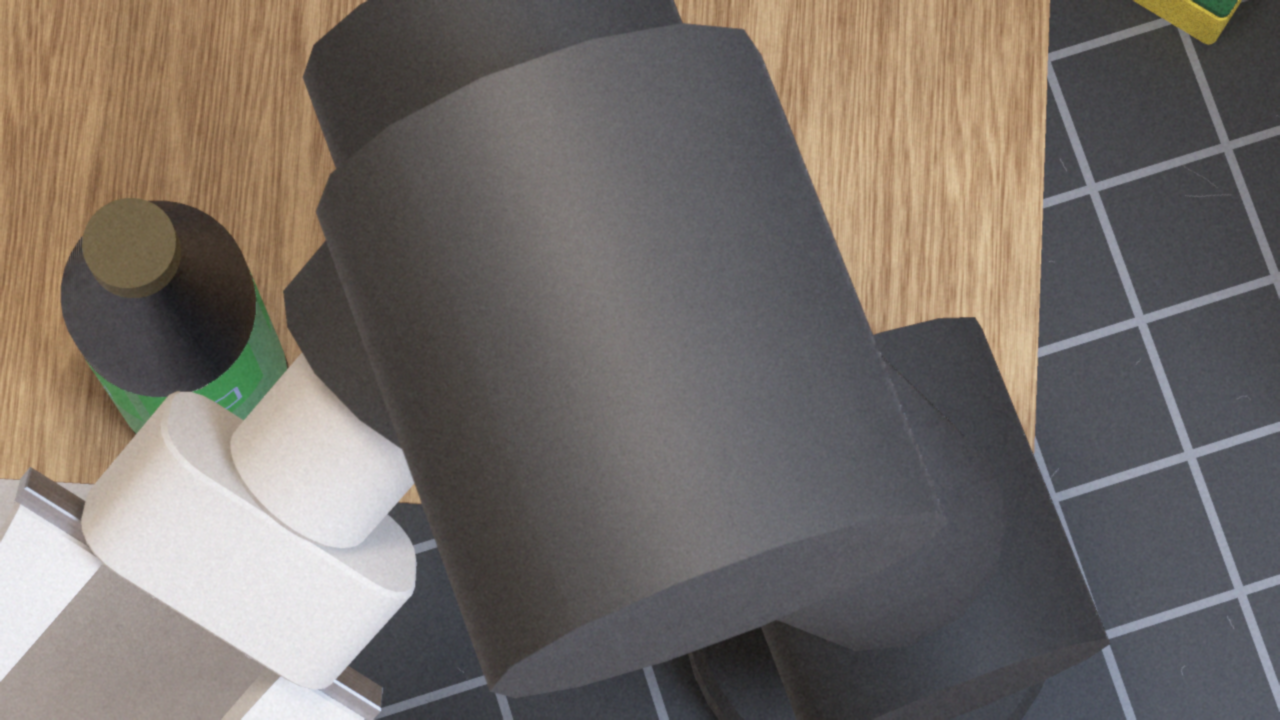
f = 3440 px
**Question:** Using depth, how far is pixel (107, 450) from the bottle seen at (168, 310)?
**Answer:** about 180 mm

**Question:** Depth reading at the bottle seen at (168, 310)?
**Answer:** about 1128 mm

**Question:** Which has more distance from the camera: pixel (267, 336) or pixel (485, 668)?
**Answer:** pixel (267, 336)

**Question:** please estimate depth for pixel (1141, 407)
**Answer:** about 1301 mm

**Question:** Give the depth of pixel (1138, 264) relative to the camera.
**Answer:** about 1314 mm

**Question:** If you measured straight from pixel (1138, 264) to pixel (485, 668) with a ruler, what would you get?
**Answer:** about 633 mm

**Question:** Is pixel (107, 450) more remote from the camera than pixel (919, 614)? Yes or no?
**Answer:** yes

